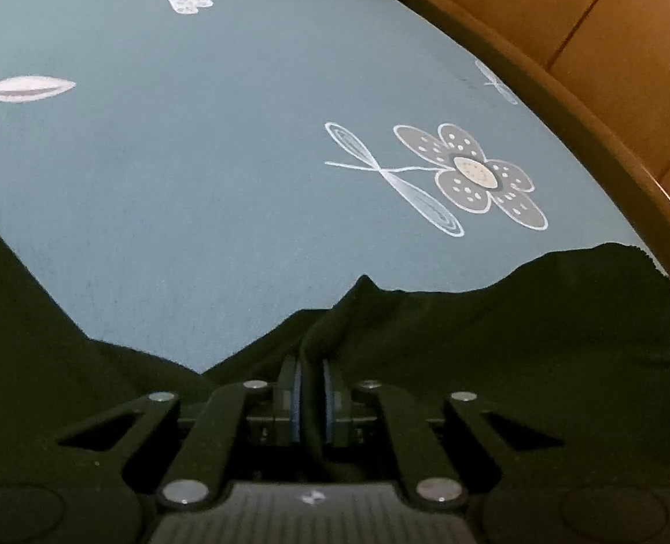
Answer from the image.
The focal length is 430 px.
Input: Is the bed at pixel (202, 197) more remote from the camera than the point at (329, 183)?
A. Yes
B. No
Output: B
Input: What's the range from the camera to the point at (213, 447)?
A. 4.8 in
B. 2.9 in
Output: B
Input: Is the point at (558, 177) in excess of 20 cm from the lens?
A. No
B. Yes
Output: B
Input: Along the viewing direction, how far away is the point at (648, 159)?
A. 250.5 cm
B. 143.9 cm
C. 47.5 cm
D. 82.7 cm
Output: C
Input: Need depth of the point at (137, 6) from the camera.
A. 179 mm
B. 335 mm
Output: B
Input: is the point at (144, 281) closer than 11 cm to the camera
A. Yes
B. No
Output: B
